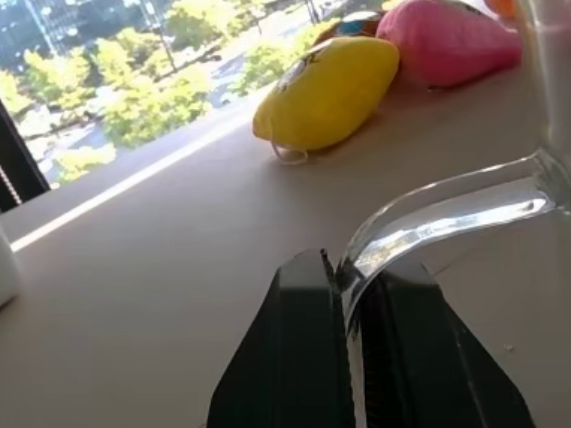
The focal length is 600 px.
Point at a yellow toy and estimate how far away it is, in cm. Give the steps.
Pixel: (337, 84)
Endpoints: (275, 146), (381, 40)
Size in pixels = √((381 − 275)² + (146 − 40)²) = 150 px
Actual size ≈ 9.8 cm
Depth = focal length × actual size / size in pixels = 600 × 9.8 / 150 = 39.2 cm
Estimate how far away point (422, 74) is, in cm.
40.3
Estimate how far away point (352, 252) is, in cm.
9.6
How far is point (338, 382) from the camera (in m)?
0.066
